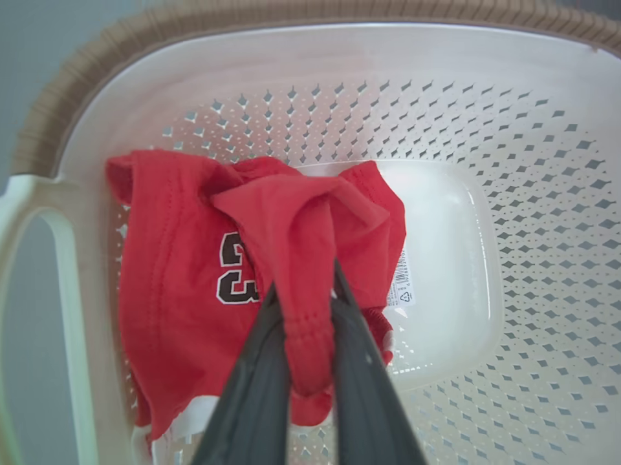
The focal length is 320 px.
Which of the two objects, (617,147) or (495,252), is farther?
(495,252)

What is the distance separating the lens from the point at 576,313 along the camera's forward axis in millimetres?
197

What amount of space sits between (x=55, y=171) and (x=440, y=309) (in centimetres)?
27.4

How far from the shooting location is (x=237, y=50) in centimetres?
13.8

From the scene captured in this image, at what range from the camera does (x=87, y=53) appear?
0.342 ft

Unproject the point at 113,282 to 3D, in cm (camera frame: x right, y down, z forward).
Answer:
(-8.8, 2.2, 13.6)

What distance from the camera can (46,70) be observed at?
0.739 ft

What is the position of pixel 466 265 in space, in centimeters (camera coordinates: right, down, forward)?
(13.6, 2.8, 27.1)

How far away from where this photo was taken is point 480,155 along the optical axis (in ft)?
0.800

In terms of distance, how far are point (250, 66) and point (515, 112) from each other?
0.169 meters

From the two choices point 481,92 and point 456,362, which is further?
point 456,362

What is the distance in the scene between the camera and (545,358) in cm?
20.5

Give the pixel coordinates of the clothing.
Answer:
(178, 278)

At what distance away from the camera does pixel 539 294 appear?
221 millimetres

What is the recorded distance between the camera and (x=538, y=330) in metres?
0.217

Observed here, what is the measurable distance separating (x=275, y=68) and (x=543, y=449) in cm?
24.5
